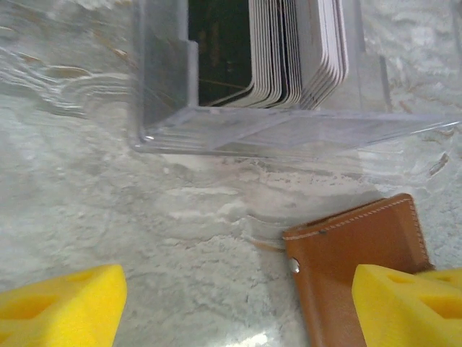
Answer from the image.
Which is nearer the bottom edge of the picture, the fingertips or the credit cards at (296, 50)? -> the fingertips
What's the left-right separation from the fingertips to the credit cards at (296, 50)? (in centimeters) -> right by 1.8 cm
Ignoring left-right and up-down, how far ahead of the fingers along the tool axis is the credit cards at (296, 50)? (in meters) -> 0.028 m
